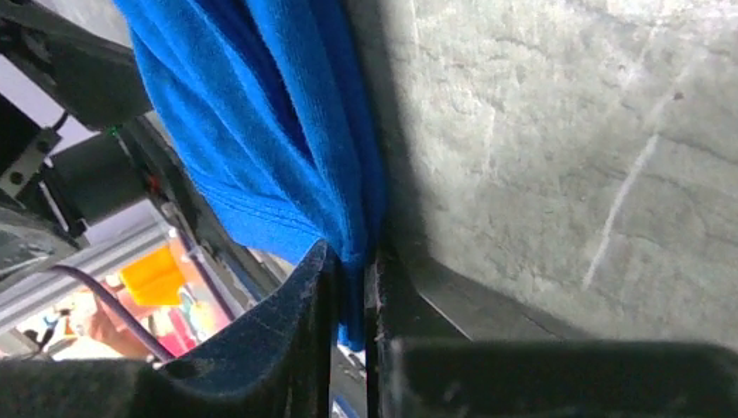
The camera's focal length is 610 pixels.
Operator: Depth-wise, which is further back, the surface at 210,172 or the surface at 512,175?
Robot: surface at 210,172
Operator: Distance, the surface at 210,172 to the surface at 665,377, in inches? Leave out the unit.
Robot: 5.9
Operator: Give me the range from the camera to the surface at 275,278. [inches] Leave out the unit.
Robot: 12.0
